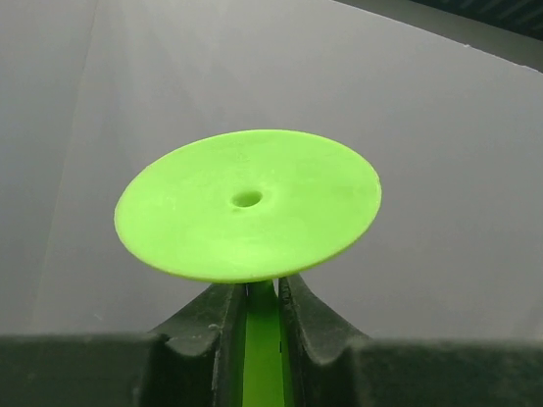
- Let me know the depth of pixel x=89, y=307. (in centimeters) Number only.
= 84.2
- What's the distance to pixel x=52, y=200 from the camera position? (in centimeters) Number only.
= 80.0
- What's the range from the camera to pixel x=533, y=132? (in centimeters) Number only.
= 69.5
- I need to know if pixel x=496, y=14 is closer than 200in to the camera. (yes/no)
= yes
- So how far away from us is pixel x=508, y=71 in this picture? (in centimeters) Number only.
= 68.6
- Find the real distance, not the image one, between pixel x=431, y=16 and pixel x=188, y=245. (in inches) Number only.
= 149.5
